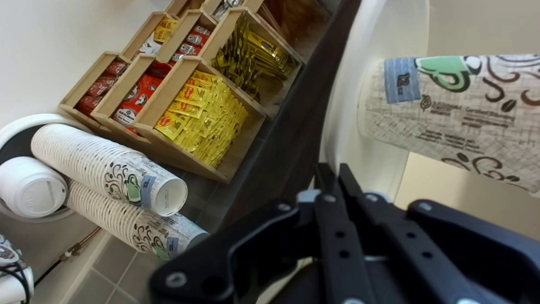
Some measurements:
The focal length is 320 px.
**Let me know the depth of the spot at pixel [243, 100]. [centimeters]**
63.6 cm

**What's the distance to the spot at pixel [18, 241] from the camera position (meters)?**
0.670 m

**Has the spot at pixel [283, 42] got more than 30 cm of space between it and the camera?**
Yes

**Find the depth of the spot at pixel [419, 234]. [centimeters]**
9.8 cm

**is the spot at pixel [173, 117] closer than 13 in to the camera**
No

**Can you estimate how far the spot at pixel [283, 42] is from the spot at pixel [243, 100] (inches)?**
7.3 in

